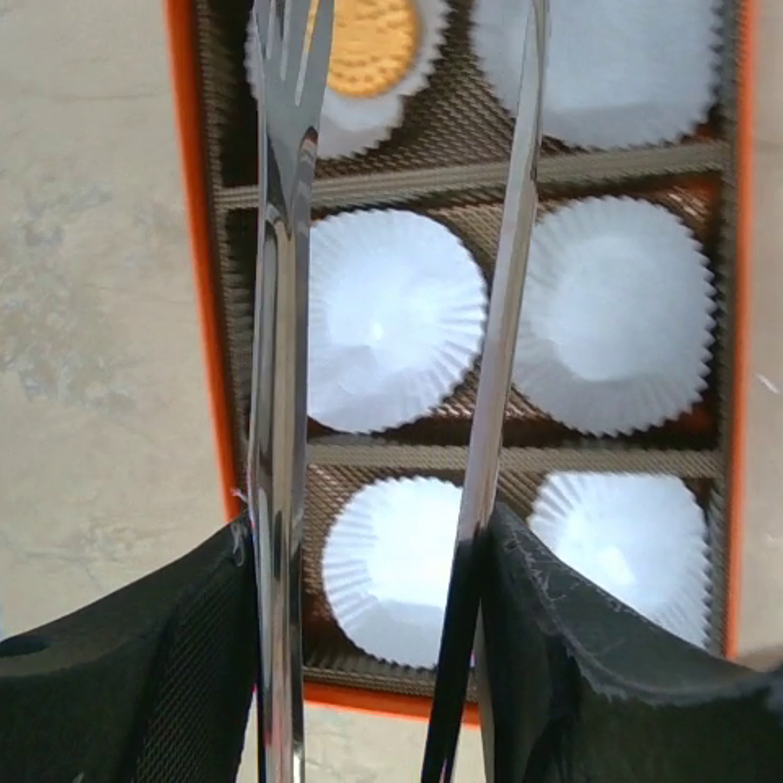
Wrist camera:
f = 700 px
fingertips to the yellow patterned cookie @ [376, 61], forward component along the gripper's pointing direction only?
A) 107 cm
B) 34 cm
C) 60 cm
D) 19 cm

D

Tell me the sideways offset of the yellow patterned cookie @ [376, 61] relative to the end effector. No need to be exact.

left: 1 cm

